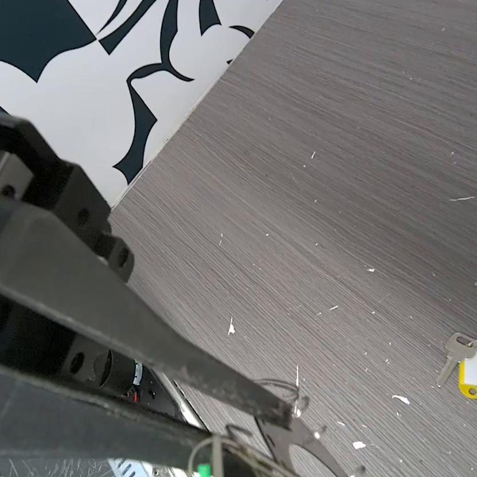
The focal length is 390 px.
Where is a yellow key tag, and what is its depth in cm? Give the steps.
Location: (473, 368)
Edge pixels: (472, 398), (474, 355)
Size in the image = √((474 − 472)² + (398 − 355)²) = 43 px
Physical size ≈ 3.8 cm
Depth = focal length × physical size ÷ size in the image = 390 × 3.8 ÷ 43 = 34.5 cm
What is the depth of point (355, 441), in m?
0.389
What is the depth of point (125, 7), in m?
0.573
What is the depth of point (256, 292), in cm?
49.3
